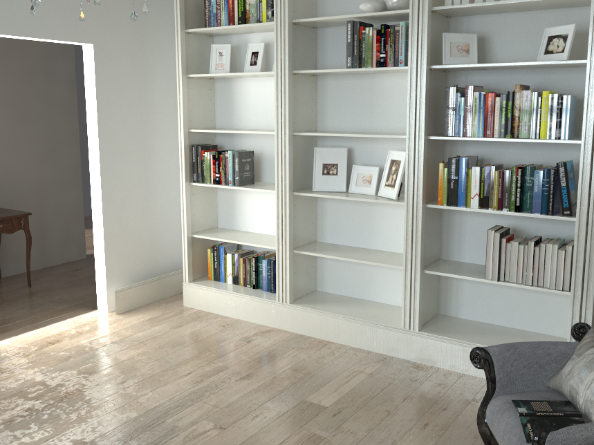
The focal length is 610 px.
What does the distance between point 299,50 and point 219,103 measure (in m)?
1.01

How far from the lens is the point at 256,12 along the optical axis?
14.1 ft

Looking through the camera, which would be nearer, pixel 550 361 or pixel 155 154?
pixel 550 361

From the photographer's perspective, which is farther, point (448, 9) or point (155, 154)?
point (155, 154)

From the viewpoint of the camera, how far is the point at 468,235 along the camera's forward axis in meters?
3.88

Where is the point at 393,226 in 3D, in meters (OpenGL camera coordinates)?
(0.66, -0.03, -4.17)

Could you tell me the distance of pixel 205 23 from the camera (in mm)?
4586

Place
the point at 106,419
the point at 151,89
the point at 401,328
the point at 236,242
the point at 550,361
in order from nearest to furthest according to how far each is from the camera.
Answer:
the point at 550,361 < the point at 106,419 < the point at 401,328 < the point at 236,242 < the point at 151,89

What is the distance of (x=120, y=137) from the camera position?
4.69 metres

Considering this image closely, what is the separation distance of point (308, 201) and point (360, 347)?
110cm

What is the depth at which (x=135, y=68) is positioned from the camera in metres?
4.73

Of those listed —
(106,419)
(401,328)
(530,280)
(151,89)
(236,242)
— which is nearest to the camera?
(106,419)

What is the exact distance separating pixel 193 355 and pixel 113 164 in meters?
1.65

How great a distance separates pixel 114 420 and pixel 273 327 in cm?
150

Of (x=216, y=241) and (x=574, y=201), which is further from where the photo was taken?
(x=216, y=241)

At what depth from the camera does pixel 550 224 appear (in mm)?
3581

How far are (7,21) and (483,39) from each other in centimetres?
295

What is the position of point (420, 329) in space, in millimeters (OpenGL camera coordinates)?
(762, -660, -3786)

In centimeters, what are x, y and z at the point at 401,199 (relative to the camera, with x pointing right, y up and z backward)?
(66, 15, -387)

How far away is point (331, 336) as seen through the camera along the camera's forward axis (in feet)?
13.6

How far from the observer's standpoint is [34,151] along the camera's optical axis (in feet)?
19.3

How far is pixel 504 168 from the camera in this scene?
3684 millimetres

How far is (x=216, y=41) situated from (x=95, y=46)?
36.0 inches
